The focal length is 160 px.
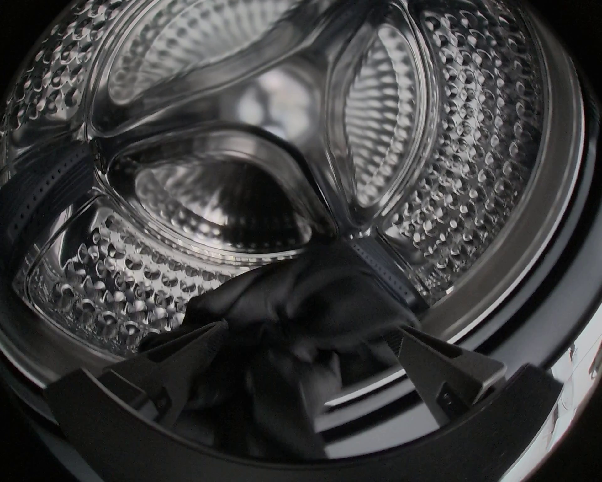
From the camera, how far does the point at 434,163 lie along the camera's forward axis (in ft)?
0.725

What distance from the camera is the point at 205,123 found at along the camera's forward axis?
12.8 cm

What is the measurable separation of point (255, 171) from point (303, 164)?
59 mm

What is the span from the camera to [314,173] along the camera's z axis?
0.651 ft

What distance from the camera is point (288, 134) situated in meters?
0.157

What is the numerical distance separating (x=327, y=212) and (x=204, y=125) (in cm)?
20.0

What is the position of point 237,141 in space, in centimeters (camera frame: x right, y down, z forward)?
(-6.8, -10.6, 15.0)

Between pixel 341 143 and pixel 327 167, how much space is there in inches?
1.41

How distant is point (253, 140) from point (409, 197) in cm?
26.9

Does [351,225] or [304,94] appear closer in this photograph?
[304,94]

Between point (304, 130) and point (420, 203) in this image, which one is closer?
point (304, 130)

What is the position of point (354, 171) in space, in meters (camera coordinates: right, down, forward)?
(0.077, -0.101, 0.220)

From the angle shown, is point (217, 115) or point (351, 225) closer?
point (217, 115)

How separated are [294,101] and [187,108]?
0.109 metres

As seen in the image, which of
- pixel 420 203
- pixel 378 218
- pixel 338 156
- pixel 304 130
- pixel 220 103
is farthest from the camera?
pixel 378 218

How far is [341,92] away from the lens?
0.134 m

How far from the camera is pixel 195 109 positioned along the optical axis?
0.379ft

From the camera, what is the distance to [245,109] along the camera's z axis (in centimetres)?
12.9

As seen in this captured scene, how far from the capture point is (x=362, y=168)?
226 mm

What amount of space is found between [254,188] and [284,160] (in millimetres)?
56

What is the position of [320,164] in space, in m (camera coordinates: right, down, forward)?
(0.024, -0.096, 0.192)

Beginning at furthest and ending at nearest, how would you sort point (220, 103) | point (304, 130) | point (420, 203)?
point (420, 203)
point (304, 130)
point (220, 103)

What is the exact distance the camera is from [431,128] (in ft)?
0.647
